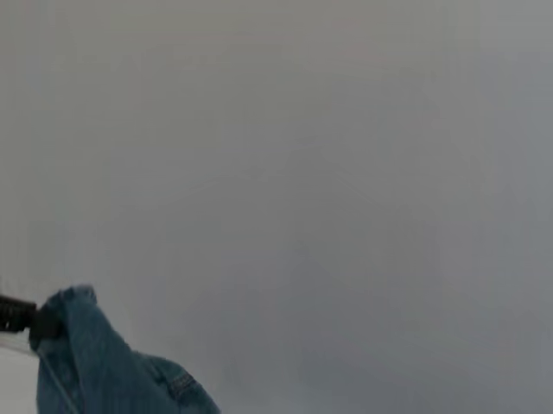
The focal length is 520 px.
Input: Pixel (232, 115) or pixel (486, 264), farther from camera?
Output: Pixel (232, 115).
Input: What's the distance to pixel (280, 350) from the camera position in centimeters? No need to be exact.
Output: Approx. 48 cm.
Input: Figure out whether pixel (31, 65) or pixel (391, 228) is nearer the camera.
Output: Pixel (391, 228).
